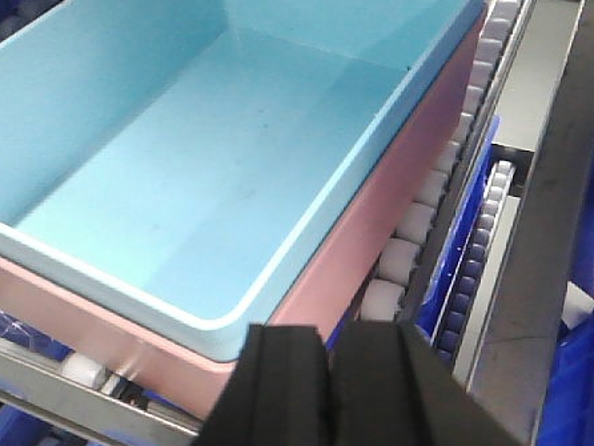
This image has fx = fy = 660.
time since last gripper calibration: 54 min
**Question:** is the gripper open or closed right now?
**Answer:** It looks closed, with the two dark fingers nearly together.

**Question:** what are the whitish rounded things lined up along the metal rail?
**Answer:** conveyor rollers or wheels

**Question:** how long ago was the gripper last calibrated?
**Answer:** 54 min

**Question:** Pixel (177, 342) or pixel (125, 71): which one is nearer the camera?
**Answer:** pixel (177, 342)

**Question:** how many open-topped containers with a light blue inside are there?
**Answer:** just one

